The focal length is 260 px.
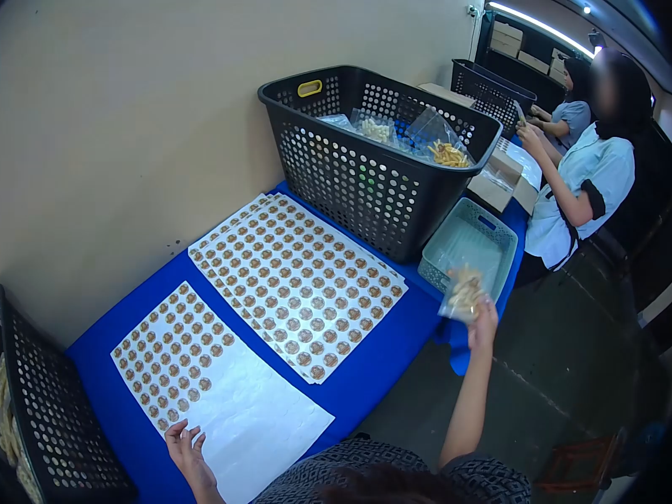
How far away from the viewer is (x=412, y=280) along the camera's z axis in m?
0.639

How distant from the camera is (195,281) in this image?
602 mm

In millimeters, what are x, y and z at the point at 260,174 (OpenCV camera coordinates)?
(-231, -240, 752)

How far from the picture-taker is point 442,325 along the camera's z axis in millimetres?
639

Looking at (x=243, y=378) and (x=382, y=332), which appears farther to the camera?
(x=382, y=332)

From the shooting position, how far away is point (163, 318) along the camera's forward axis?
20.84 inches

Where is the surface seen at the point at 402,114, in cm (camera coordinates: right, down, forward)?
(22.6, -44.6, 73.9)

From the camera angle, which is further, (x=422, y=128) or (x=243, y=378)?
(x=422, y=128)

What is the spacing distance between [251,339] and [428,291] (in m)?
0.440

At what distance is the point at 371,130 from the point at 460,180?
487mm

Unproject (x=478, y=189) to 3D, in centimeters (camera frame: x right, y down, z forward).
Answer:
(47.5, -20.1, 74.3)

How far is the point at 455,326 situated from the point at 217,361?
0.630 m

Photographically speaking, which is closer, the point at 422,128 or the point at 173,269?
the point at 173,269

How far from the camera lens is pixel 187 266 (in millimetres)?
625

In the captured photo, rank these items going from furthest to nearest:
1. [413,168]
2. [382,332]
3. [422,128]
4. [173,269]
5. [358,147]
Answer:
1. [422,128]
2. [173,269]
3. [382,332]
4. [358,147]
5. [413,168]

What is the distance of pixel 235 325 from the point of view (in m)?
0.544

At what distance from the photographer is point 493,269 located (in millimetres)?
659

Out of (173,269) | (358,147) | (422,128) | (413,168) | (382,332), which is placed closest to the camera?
(413,168)

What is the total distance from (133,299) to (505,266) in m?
1.047

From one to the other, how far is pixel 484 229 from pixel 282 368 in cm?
71.3

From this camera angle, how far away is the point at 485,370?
0.360 meters

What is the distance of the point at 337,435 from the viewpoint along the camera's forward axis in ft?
1.394

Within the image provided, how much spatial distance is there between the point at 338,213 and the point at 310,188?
101 millimetres
